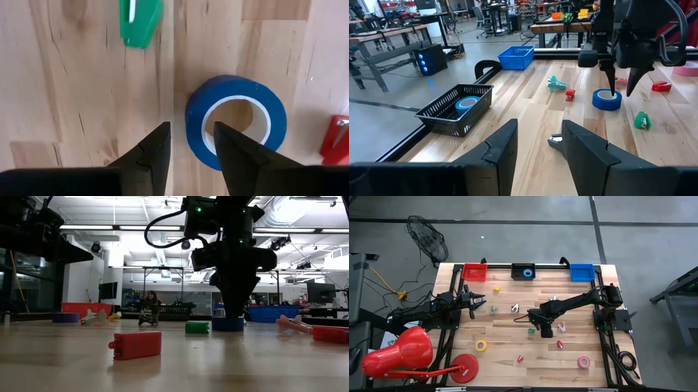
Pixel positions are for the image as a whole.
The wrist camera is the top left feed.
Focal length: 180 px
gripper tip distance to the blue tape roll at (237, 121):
4 cm.
